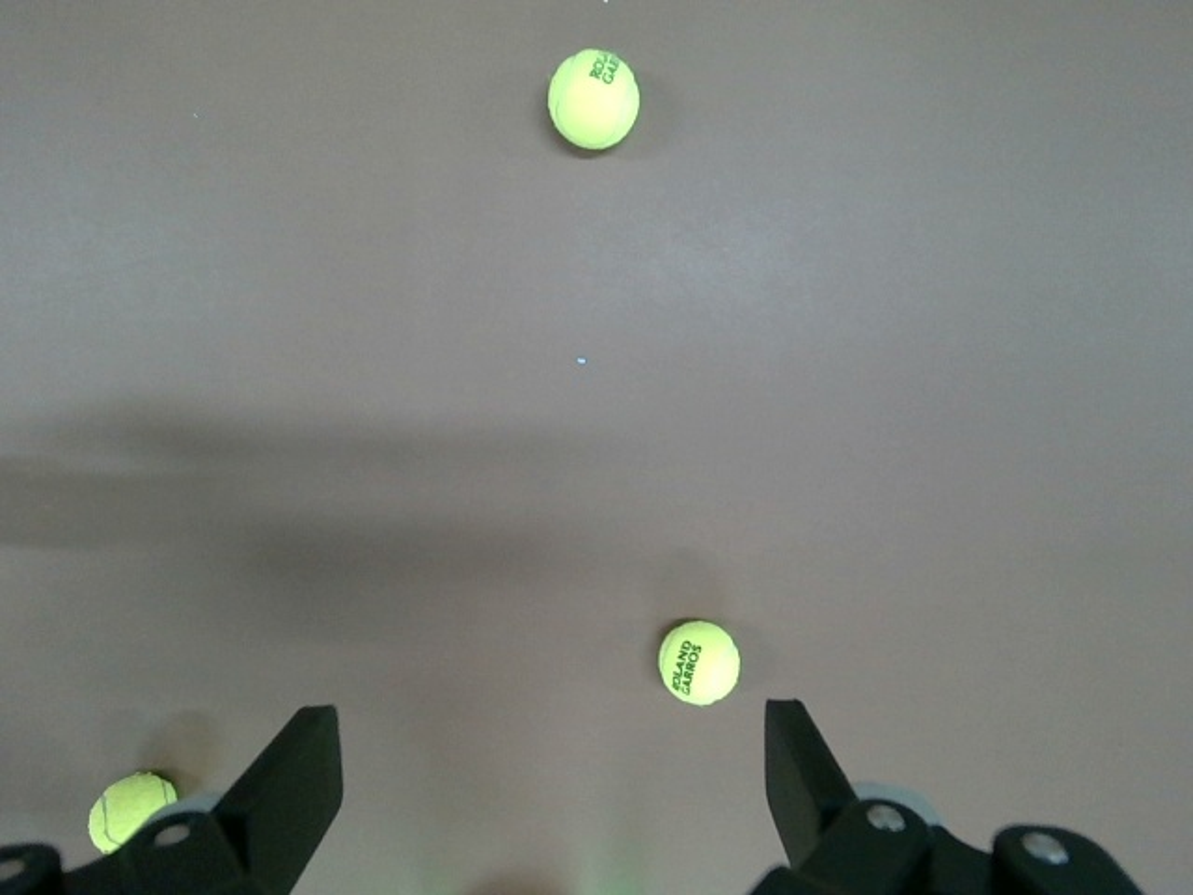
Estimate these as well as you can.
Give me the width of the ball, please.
About 6.8 centimetres

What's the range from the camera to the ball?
About 58.9 centimetres

